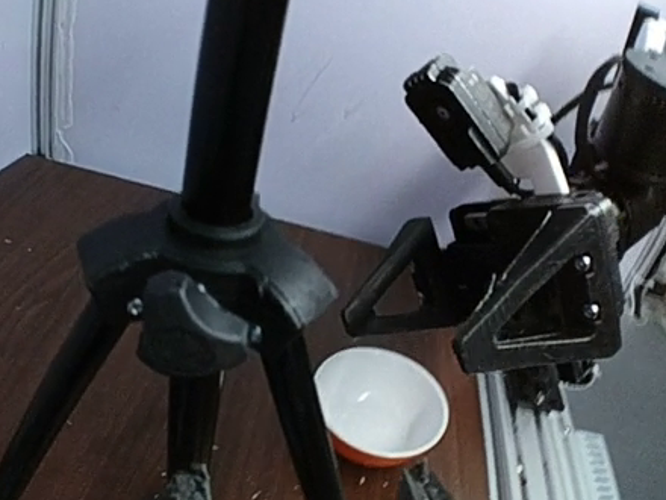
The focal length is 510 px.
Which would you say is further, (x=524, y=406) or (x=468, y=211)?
(x=524, y=406)

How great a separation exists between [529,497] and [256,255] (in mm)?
415

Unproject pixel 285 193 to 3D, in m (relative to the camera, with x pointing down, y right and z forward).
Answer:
(-0.086, -0.072, 0.767)

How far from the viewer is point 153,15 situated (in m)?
0.647

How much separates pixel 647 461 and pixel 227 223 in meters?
0.566

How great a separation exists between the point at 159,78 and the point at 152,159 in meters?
0.135

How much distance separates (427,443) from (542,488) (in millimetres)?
151

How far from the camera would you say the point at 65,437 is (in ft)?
1.156

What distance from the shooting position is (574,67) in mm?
618

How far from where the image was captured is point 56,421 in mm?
141

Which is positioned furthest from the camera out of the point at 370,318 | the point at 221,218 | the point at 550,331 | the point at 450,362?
the point at 450,362

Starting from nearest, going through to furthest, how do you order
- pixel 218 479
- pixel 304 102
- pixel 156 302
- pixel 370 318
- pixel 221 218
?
pixel 156 302 < pixel 221 218 < pixel 370 318 < pixel 218 479 < pixel 304 102

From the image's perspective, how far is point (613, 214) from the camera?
0.190 m

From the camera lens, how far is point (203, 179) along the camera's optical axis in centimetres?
12.0

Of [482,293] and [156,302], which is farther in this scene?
[482,293]

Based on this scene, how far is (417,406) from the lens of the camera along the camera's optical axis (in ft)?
1.428

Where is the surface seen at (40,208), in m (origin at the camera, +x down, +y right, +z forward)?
(-0.053, -0.388, 0.597)

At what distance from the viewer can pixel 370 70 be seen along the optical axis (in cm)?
65.9

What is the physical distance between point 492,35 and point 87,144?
2.129 ft

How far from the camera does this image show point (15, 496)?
15.0 cm

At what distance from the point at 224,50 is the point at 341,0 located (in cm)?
58.5

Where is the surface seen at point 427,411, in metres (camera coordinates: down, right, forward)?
(0.140, 0.083, 0.423)

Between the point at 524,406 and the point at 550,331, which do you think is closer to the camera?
the point at 550,331
